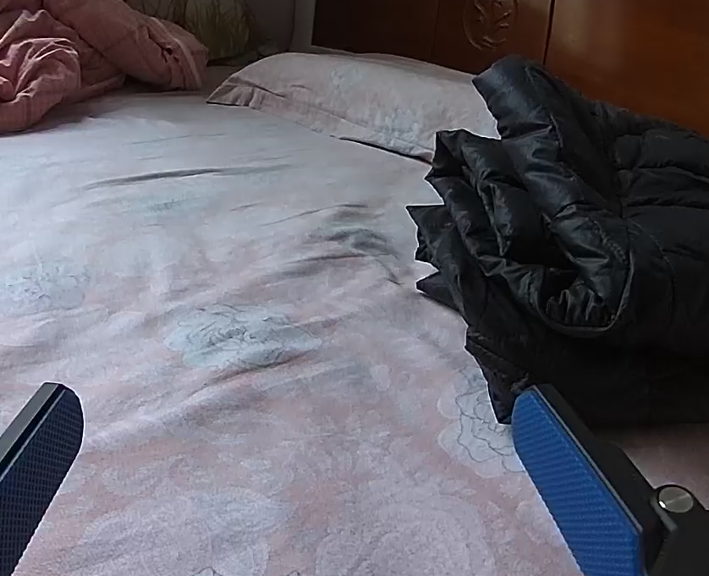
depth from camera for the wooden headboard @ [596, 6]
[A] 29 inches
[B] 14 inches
A
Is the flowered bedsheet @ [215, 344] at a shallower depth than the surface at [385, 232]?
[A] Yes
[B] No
A
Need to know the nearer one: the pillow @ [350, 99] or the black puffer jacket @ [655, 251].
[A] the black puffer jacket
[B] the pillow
A
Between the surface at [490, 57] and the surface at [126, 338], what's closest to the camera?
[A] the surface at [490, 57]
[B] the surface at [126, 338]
B
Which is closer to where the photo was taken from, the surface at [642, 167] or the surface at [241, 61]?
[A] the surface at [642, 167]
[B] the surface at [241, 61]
A
